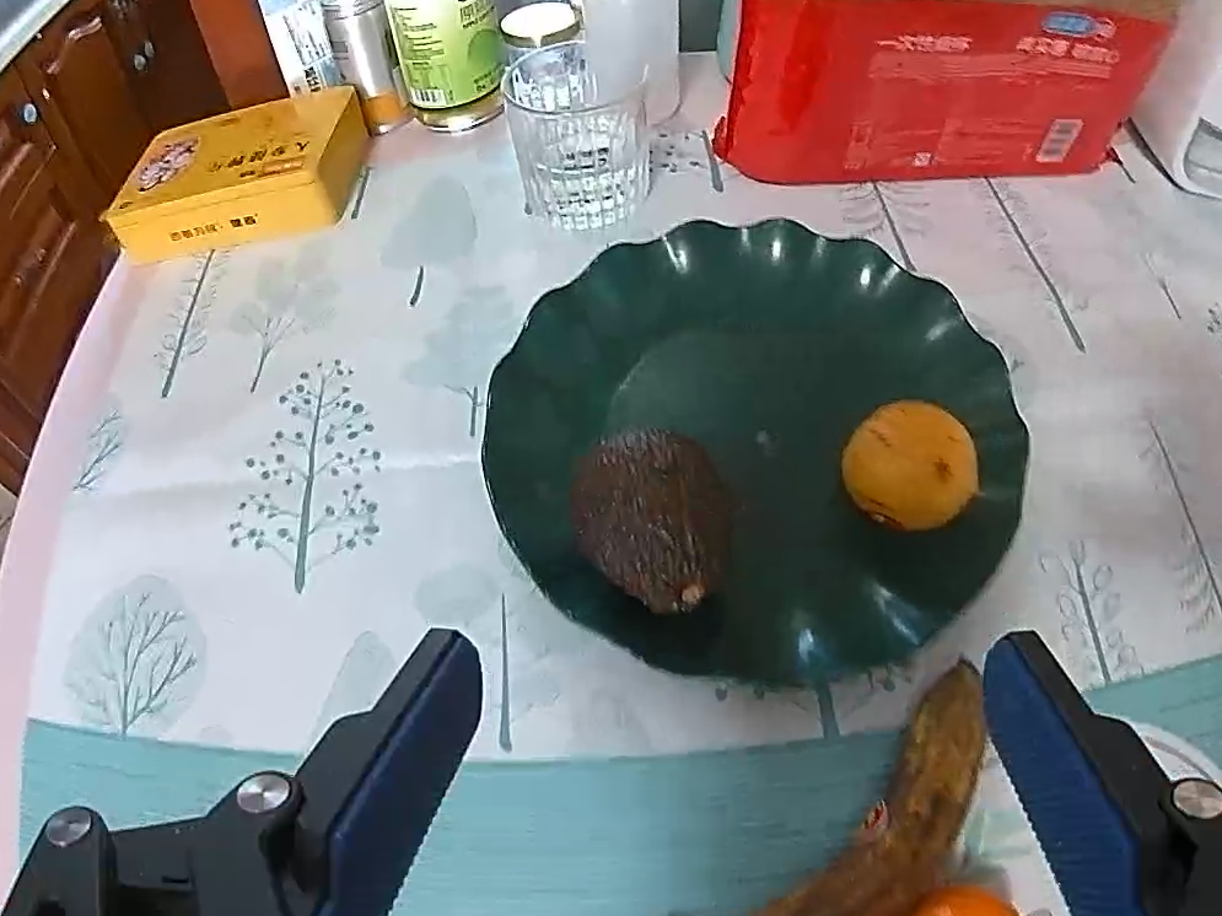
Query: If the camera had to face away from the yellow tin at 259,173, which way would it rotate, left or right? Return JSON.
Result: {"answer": "right"}
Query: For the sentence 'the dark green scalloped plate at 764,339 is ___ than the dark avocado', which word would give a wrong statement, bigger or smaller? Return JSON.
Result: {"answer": "smaller"}
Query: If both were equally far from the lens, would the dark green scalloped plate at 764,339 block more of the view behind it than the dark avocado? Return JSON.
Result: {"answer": "yes"}
